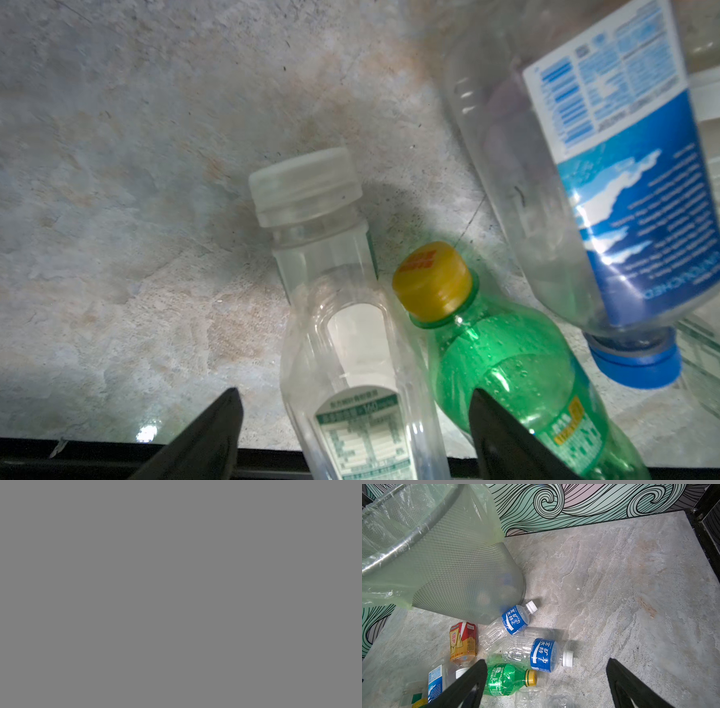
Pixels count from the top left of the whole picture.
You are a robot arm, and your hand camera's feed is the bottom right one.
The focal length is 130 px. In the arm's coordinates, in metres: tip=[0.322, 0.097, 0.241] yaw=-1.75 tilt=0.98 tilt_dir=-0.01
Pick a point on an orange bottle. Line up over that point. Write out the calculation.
Orange bottle: at (463, 641)
Where the gripper would land: (566, 666)
Offset right in the image ≈ -0.275 m
Offset up in the image ≈ 0.057 m
Image right, in the arm's axes = (cos(yaw), sin(yaw)) = (cos(-1.75), sin(-1.75)) = (-0.178, -0.984)
Image up, in the arm's axes = (-sin(yaw), cos(yaw)) = (0.984, -0.178)
Move = offset right * image right + offset up * image up = -0.275 * (-0.178, -0.984) + 0.057 * (0.984, -0.178) = (0.105, 0.260) m
Goal = tip + move = (0.322, 0.097) + (0.105, 0.260) = (0.427, 0.357) m
Length of the move = sqrt(0.105^2 + 0.260^2) = 0.280 m
Lined up before moving (within 0.02 m)? 0.280 >= 0.02, so no
